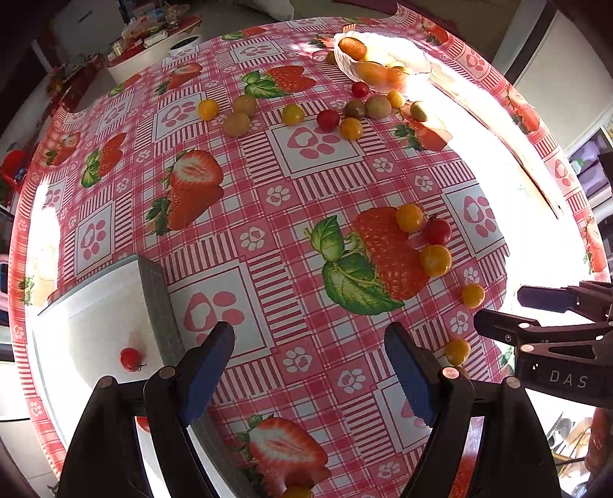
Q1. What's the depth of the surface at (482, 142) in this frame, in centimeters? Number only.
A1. 21

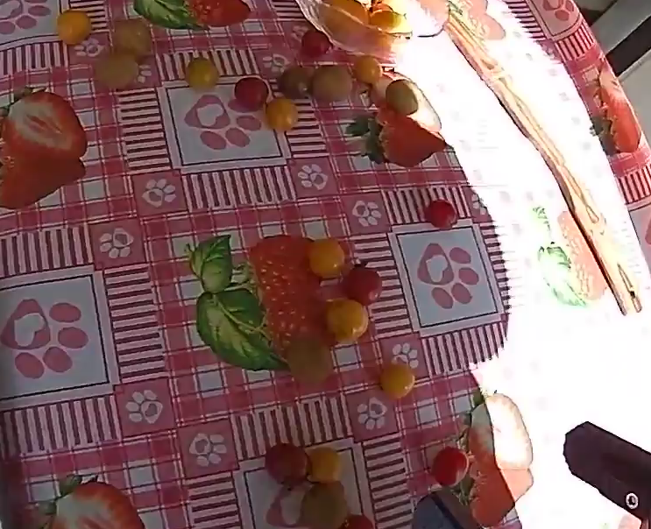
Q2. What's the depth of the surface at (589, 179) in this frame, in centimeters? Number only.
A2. 43

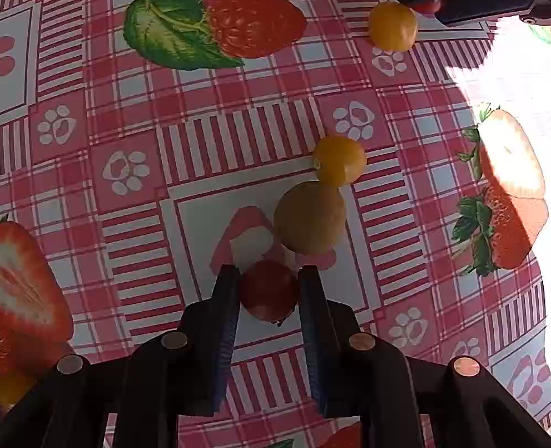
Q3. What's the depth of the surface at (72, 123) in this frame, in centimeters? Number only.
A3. 12

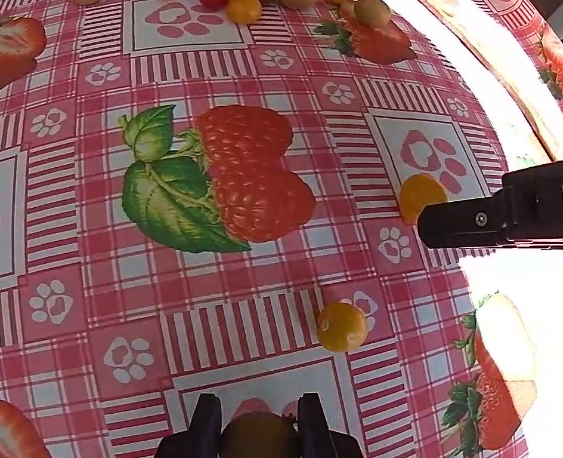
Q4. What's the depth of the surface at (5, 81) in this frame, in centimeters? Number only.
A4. 16

